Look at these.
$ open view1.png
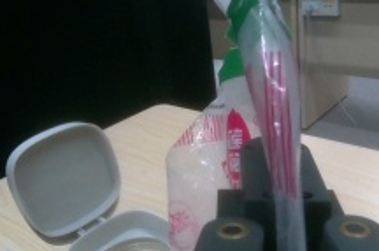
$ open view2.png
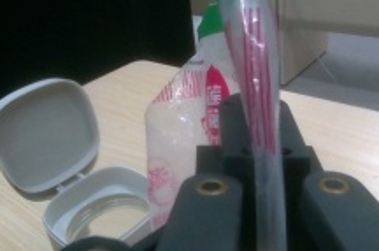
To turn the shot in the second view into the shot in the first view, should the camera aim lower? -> no
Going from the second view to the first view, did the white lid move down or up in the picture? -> down
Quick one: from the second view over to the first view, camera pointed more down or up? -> up
